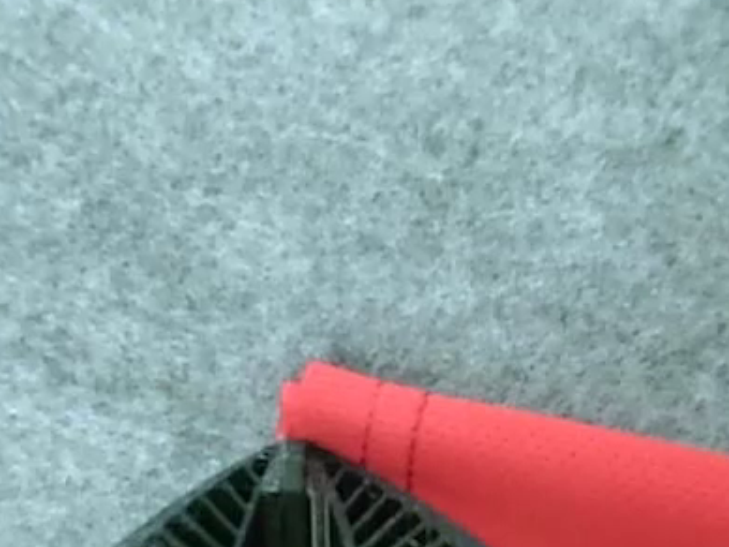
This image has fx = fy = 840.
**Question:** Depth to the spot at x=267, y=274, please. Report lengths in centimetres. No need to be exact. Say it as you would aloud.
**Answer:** twelve centimetres

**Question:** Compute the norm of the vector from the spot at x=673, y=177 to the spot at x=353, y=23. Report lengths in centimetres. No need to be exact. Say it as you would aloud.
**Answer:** five centimetres

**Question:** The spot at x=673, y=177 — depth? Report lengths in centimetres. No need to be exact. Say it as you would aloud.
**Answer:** twelve centimetres

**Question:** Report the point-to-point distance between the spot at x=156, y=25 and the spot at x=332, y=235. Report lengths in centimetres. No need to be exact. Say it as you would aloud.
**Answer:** four centimetres

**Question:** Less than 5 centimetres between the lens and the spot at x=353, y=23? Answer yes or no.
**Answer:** no

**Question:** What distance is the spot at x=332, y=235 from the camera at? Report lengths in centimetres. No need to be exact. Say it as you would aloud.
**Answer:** twelve centimetres

